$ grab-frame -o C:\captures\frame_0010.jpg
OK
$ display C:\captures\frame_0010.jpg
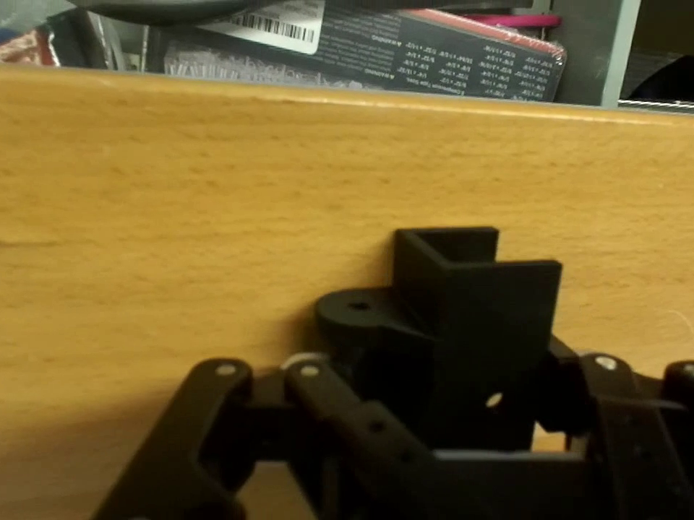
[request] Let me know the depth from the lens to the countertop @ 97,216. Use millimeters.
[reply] About 131 mm.
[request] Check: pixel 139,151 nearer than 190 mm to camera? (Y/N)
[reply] Y.
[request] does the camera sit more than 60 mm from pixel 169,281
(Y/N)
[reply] Y.
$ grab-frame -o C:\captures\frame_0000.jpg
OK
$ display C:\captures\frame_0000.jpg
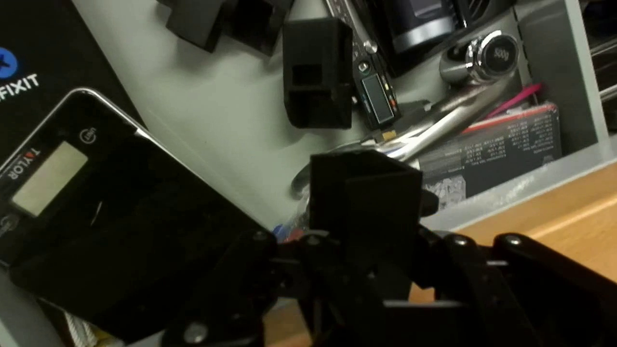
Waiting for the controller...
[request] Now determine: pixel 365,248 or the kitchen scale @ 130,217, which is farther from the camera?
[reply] The kitchen scale @ 130,217.
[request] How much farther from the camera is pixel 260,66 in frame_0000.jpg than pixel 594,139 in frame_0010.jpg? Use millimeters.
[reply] 147 mm.
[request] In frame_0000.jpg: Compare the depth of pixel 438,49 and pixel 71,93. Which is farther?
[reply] Pixel 438,49.
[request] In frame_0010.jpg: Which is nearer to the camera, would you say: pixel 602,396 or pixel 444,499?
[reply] Pixel 444,499.
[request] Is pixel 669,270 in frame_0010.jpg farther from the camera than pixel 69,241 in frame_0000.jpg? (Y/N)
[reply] N.
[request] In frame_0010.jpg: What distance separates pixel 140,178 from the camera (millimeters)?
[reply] About 131 mm.
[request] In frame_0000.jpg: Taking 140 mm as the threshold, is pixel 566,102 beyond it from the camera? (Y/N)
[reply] Y.
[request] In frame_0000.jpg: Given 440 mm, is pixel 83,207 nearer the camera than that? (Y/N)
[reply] Y.
